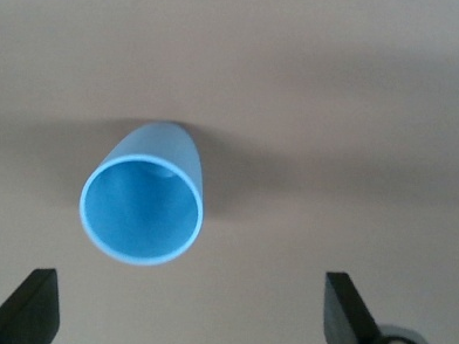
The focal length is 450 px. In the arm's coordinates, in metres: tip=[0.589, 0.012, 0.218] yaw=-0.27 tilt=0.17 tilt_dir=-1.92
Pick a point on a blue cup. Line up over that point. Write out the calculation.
Blue cup: pixel (141, 203)
Where the gripper would land: (212, 113)
Gap right in the image ≈ -0.057 m
Gap up in the image ≈ -0.061 m
Image right, in the arm's axes = (cos(yaw), sin(yaw)) = (cos(-0.27), sin(-0.27)) = (0.964, -0.267)
Image up, in the arm's axes = (-sin(yaw), cos(yaw)) = (0.267, 0.964)
Move = gap right × image right + gap up × image up = -0.057 × (0.964, -0.267) + (-0.061) × (0.267, 0.964) = (-0.071, -0.044) m
Target = tip + move = (0.589, 0.012) + (-0.071, -0.044) = (0.518, -0.032) m
Length of the move = √((-0.071)² + (-0.044)²) = 0.084 m
Lined up already (within 0.02 m)? 0.084 ≥ 0.02, so no
